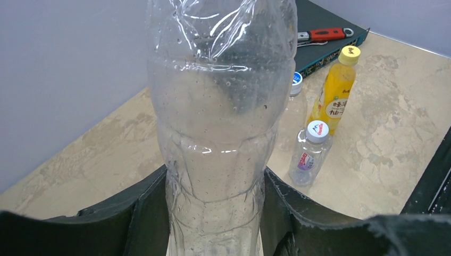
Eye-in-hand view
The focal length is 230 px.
**which direction in depth does the crinkled bottle travel to get to the white cap seen at (317, 127): farther from the camera or closer to it?**
farther

**Would a person carrying the white cap seen at (317, 127) over to the crinkled bottle have to move it toward the right or the left side of the photo?**
left

**Which way, up or down in the image, would the white cap seen at (317, 127) have to slide to end up at the crinkled bottle?**
up

**Is the white cap seen at (317, 127) too wide relative to a 70 mm gripper opening? (Y/N)**
N

